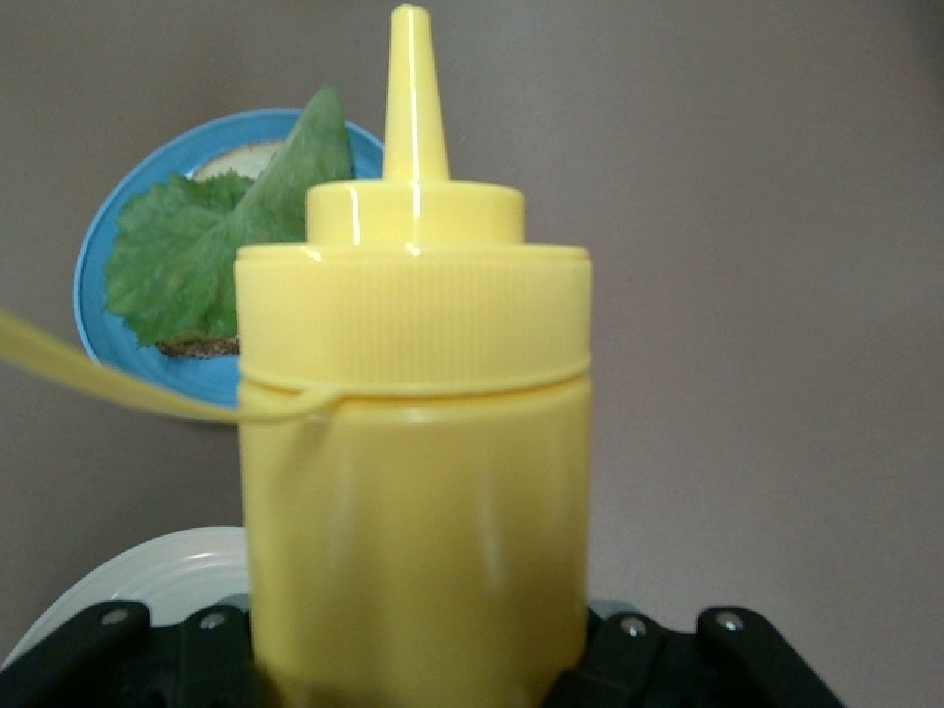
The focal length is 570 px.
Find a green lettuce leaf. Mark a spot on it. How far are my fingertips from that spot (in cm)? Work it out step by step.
Where the fingertips would meet: pixel (438, 564), depth ≈ 16.4 cm
Green lettuce leaf: pixel (182, 232), depth ≈ 31.1 cm
Forward = object depth - fingertip depth = 31.1 - 16.4 = 14.7 cm
Right of the fingertips ≈ -15.0 cm
Down from the fingertips ≈ -12.8 cm
Total distance = sqrt(forward^2 + right^2 + down^2) = sqrt(14.7^2 + (-15.0)^2 + (-12.8)^2) = 24.6 cm
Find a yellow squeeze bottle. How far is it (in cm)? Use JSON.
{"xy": [418, 508], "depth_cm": 7.1}
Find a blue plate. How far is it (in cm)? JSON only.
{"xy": [208, 379], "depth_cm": 30.8}
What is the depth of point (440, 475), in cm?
7.1
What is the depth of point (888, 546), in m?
0.259
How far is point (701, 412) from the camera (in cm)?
28.9
